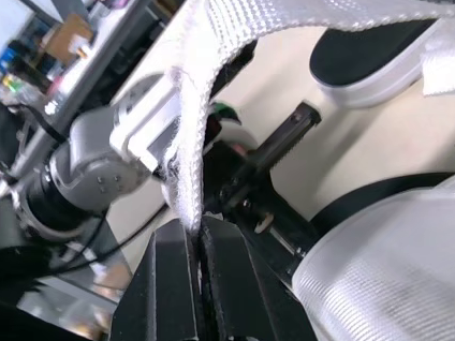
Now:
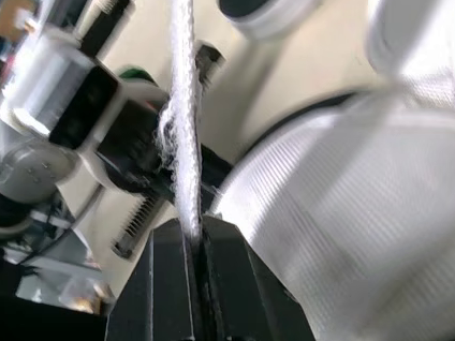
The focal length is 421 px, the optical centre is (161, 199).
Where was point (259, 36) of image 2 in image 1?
[348, 103]
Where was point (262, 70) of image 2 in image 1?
[347, 134]
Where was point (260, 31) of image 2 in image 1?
[350, 98]
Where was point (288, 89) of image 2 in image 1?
[375, 157]
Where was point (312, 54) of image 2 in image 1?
[405, 128]
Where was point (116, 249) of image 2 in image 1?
hidden
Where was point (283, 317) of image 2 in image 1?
on the gripper
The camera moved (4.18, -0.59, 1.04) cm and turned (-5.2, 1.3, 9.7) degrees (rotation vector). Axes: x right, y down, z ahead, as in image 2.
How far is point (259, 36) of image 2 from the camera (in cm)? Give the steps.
Same point in image 1: (348, 103)
Lens distortion: small
Corrected for the turn = (348, 103) rotated by (5.2, -1.3, -9.7) degrees = (319, 33)
Parallax in x = 319 - 259 = 60 px
Pixels from centre = 319 - 161 = 158 px
Depth = (focal length * move right - pixels from centre * move ahead) / parallax = (421 * 4.18 - 158 * 1.04) / 60 = (1759.78 - 164.32) / 60 = 1595.46 / 60 = 26.6 cm
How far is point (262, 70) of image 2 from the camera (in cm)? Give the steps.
Same point in image 1: (347, 134)
Lens distortion: small
Corrected for the turn = (347, 134) rotated by (5.2, -1.3, -9.7) degrees = (323, 65)
Parallax in x = 323 - 262 = 61 px
Pixels from centre = 323 - 161 = 162 px
Depth = (focal length * move right - pixels from centre * move ahead) / parallax = (421 * 4.18 - 162 * 1.04) / 61 = (1759.78 - 168.48) / 61 = 1591.3 / 61 = 26.1 cm
